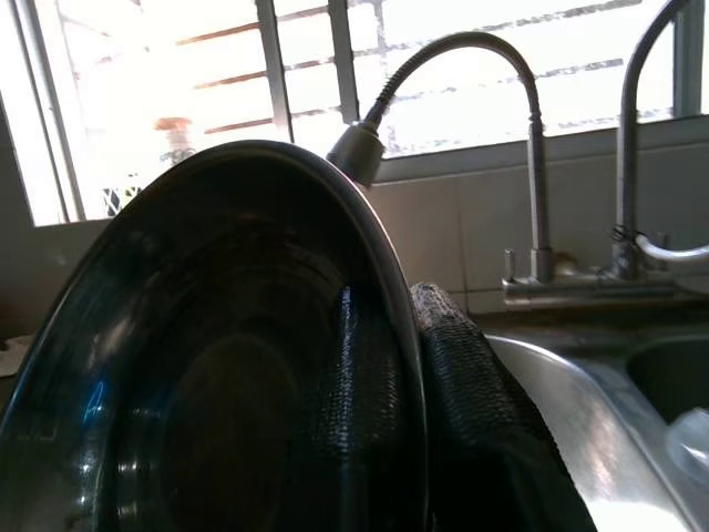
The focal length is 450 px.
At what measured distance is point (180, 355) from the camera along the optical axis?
0.554 feet

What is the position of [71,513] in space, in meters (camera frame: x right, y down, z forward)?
(-0.098, 0.087, 0.155)

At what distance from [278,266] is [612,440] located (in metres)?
0.280

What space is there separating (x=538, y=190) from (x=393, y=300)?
487 millimetres

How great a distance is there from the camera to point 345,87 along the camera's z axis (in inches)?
25.96

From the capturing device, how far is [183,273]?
16.9 centimetres

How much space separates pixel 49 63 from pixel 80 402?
2.845 feet

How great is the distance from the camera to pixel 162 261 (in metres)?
0.168

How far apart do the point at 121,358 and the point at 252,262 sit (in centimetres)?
6.8

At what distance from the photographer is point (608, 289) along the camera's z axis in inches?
18.10

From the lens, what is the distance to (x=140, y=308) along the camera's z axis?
17.4cm

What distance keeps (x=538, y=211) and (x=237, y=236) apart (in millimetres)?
441

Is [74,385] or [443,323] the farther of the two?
[74,385]

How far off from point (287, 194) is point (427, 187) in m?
0.461

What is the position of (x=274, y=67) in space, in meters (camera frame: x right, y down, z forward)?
(-0.122, -0.295, 0.682)

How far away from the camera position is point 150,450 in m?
0.160

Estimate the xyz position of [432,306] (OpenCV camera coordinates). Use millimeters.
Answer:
(14, 8, 84)

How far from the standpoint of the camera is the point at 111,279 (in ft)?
0.556

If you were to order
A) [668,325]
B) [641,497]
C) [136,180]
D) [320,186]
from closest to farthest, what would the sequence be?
[320,186] → [641,497] → [668,325] → [136,180]

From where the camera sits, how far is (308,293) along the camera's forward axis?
0.461ft

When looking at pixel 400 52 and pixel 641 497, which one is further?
pixel 400 52

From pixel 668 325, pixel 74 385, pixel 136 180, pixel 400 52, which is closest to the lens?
pixel 74 385

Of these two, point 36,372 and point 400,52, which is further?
point 400,52
